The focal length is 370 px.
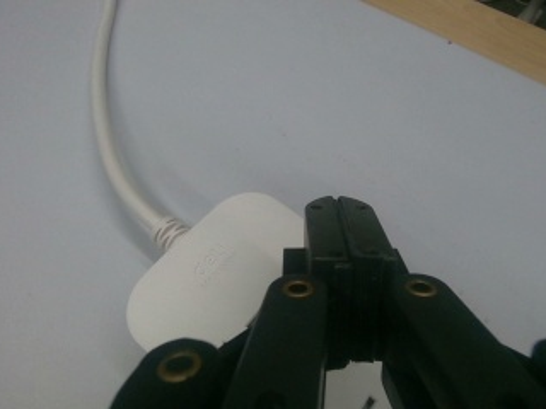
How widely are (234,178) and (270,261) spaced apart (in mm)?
67

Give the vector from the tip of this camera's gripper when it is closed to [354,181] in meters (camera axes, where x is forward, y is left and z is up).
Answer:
(0.076, -0.026, 0.020)

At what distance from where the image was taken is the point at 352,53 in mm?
239

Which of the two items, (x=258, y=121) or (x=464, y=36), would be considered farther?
(x=464, y=36)

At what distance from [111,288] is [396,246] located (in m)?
0.126

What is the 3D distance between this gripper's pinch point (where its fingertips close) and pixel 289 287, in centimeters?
4.0

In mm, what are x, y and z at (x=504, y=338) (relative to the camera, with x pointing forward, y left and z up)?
(148, -97, -56)

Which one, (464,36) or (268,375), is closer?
(268,375)

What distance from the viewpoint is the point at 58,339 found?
147mm

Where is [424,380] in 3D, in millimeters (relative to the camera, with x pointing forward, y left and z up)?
(56, -24, -28)

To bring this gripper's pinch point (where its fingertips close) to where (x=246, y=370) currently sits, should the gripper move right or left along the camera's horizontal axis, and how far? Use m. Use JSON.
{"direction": "left", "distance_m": 0.019}

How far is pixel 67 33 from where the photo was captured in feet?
0.792

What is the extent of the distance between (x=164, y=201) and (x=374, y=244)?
123 mm

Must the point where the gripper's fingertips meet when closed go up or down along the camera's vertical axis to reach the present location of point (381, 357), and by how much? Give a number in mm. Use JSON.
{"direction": "down", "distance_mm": 24}

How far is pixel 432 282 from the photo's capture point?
2.84 inches

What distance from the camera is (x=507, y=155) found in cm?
19.8

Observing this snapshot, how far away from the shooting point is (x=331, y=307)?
0.253 feet

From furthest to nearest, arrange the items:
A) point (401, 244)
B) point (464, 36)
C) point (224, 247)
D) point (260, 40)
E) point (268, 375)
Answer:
point (464, 36) → point (260, 40) → point (401, 244) → point (224, 247) → point (268, 375)

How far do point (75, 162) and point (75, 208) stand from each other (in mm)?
27

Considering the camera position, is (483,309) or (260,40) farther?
(260,40)

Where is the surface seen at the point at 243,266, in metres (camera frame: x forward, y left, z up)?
(0.131, 0.010, -0.022)

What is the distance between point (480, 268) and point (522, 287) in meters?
0.020

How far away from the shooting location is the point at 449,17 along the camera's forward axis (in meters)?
0.290

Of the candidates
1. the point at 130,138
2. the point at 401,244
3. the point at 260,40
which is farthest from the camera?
the point at 260,40

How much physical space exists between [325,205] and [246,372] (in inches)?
2.34

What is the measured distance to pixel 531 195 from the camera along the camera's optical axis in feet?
0.606

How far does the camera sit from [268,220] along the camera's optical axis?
0.141 metres
